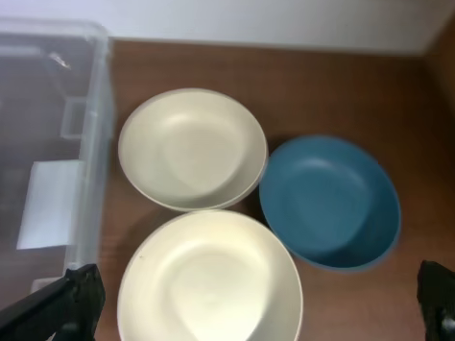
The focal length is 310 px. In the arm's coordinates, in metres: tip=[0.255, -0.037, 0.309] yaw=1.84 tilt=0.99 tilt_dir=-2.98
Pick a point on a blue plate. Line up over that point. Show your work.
Blue plate: at (328, 198)
Going straight down, the gripper lands at: (208, 337)
Error right in the picture ~ 0.166 m
Error up in the picture ~ 0.190 m
Picture right, in the arm's axes = (cos(yaw), sin(yaw)) = (cos(1.84), sin(1.84)) = (-0.266, 0.964)
Picture up, in the arm's axes = (-sin(yaw), cos(yaw)) = (-0.964, -0.266)
Move = error right * picture right + error up * picture up = 0.166 * (-0.266, 0.964) + 0.190 * (-0.964, -0.266) = (-0.227, 0.109) m
Goal = tip + move = (0.255, -0.037) + (-0.227, 0.109) = (0.028, 0.072) m
Distance to move = sqrt((-0.227)**2 + 0.109**2) = 0.252 m
Lined up before moving (within 0.02 m)? 0.252 >= 0.02, so no
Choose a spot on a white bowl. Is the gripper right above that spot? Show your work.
White bowl: at (194, 148)
Going straight down, the gripper lands at: (208, 337)
Error right in the picture ~ -0.043 m
Error up in the picture ~ 0.259 m
Picture right, in the arm's axes = (cos(yaw), sin(yaw)) = (cos(1.84), sin(1.84)) = (-0.266, 0.964)
Picture up, in the arm's axes = (-sin(yaw), cos(yaw)) = (-0.964, -0.266)
Move = error right * picture right + error up * picture up = -0.043 * (-0.266, 0.964) + 0.259 * (-0.964, -0.266) = (-0.238, -0.110) m
Goal = tip + move = (0.255, -0.037) + (-0.238, -0.110) = (0.017, -0.147) m
Distance to move = sqrt((-0.238)**2 + (-0.110)**2) = 0.262 m
Lined up (within 0.02 m)? 0.262 >= 0.02, so no
